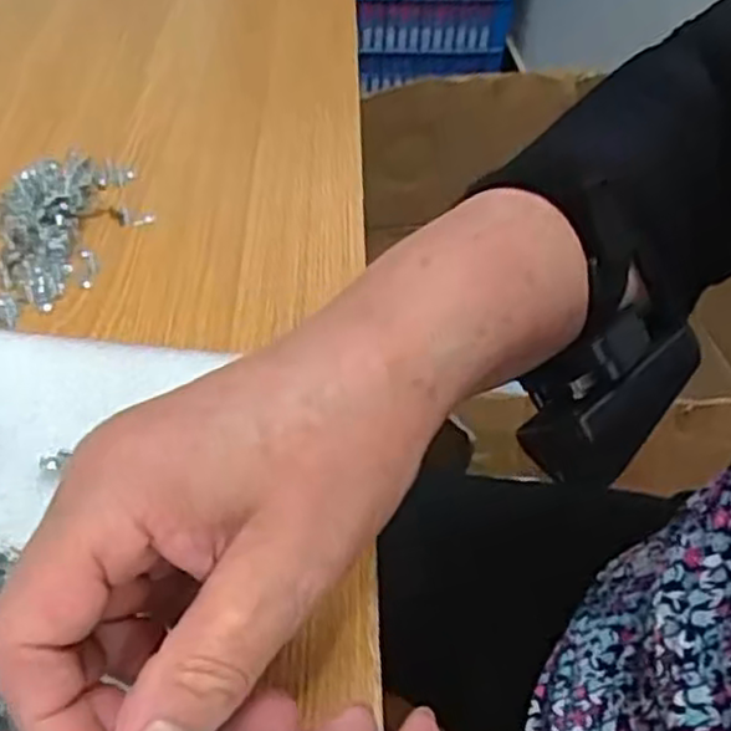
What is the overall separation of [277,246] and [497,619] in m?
0.299

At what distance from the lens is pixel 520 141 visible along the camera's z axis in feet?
4.219

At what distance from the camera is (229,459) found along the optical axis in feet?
0.648

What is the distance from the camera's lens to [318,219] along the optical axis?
50.3cm

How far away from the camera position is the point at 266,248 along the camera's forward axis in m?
0.485

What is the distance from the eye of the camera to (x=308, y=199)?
0.519 metres

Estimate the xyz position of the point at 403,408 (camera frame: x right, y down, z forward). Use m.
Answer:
(0.009, 0.011, 0.219)

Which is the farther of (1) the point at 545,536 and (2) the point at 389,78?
(2) the point at 389,78

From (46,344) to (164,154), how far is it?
24.7cm

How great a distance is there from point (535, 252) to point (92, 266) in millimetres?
267

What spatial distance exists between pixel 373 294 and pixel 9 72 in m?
0.487

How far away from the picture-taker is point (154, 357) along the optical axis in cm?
38.8

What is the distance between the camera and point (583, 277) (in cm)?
29.0

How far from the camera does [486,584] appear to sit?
0.601 m

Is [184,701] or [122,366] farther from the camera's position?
[122,366]

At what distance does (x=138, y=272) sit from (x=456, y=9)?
1.905 m

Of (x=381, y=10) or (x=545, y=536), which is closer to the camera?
(x=545, y=536)

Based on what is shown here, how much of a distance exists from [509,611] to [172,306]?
12.72 inches

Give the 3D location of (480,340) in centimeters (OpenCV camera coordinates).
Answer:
(3.1, -0.6, 24.4)

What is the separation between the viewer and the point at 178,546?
19.5cm

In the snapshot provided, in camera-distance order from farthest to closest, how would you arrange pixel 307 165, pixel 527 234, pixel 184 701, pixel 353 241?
pixel 307 165, pixel 353 241, pixel 527 234, pixel 184 701

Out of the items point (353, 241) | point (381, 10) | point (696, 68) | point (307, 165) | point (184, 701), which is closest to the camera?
point (184, 701)

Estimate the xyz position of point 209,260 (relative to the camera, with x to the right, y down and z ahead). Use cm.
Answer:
(-8.5, -5.6, 47.2)
